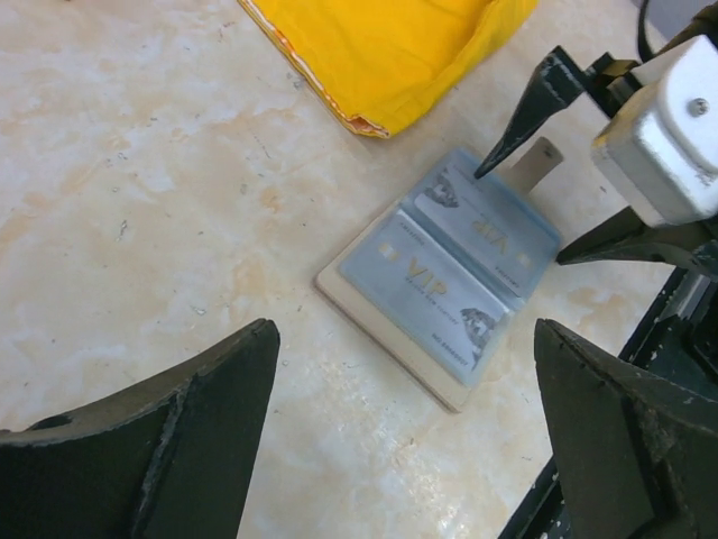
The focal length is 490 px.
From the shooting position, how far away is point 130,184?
0.244 meters

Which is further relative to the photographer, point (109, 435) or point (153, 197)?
point (153, 197)

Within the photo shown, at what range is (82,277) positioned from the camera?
0.220 meters

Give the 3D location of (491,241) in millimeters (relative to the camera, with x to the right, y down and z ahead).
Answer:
(86, -18, 307)

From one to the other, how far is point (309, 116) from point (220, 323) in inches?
5.48

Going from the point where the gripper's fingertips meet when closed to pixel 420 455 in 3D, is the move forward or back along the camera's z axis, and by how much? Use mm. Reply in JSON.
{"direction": "forward", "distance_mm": 89}

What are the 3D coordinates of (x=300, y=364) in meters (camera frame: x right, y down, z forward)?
(-0.028, 0.045, 0.236)

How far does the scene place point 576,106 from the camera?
402 millimetres

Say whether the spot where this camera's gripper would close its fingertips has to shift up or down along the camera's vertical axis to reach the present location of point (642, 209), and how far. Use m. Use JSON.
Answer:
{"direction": "up", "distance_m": 0.041}

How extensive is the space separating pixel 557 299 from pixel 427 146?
13.2cm

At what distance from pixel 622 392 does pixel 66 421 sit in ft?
0.307

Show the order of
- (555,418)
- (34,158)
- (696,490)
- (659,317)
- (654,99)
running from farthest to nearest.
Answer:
(659,317) → (34,158) → (654,99) → (555,418) → (696,490)

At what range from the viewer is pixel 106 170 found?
0.796ft

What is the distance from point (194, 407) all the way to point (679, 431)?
82mm

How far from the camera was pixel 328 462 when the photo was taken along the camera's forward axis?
0.223m

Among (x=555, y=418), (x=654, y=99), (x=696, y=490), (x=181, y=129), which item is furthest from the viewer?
(x=181, y=129)

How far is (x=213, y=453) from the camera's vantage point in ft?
0.338

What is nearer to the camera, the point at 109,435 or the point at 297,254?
the point at 109,435

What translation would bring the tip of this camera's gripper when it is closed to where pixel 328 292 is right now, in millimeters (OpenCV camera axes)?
(-29, -7, 104)

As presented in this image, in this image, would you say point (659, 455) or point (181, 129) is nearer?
point (659, 455)

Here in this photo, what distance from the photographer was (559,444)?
0.120 metres

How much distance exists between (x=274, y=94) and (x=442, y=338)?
17.5 cm

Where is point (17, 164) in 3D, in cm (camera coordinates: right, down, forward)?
(-15.2, -4.7, 23.0)

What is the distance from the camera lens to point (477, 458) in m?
0.247

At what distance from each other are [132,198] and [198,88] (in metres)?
0.079

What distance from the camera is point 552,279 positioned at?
1.028 ft

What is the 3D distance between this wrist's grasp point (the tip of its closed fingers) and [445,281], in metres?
0.140
